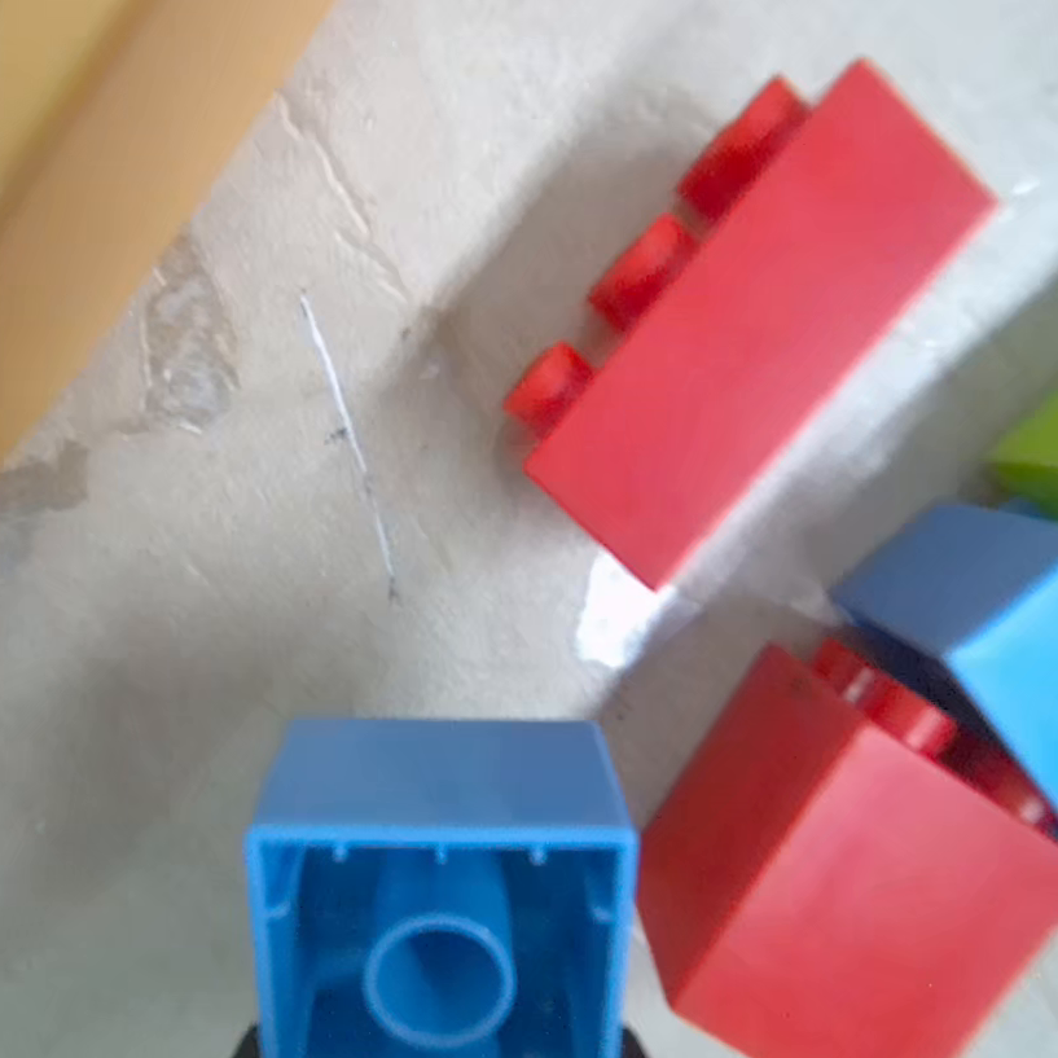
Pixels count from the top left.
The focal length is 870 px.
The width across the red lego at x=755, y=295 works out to 2.4 cm.
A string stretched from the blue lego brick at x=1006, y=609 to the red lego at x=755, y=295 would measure 4.1 cm.
